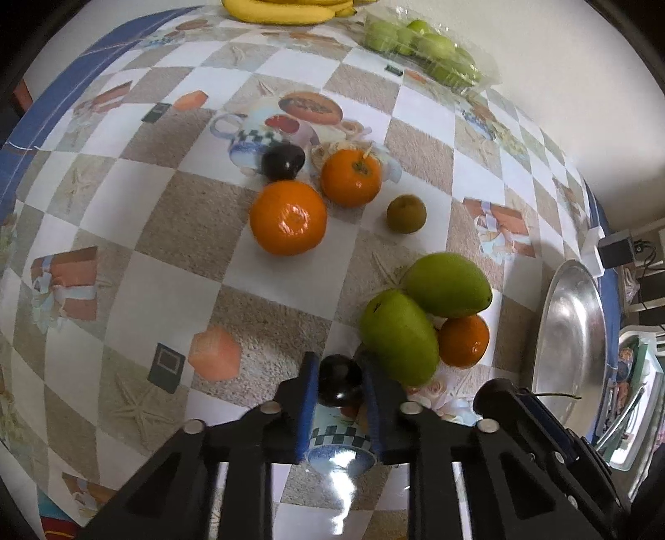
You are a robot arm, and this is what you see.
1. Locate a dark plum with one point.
(x=339, y=380)
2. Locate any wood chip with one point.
No wood chip in this image.
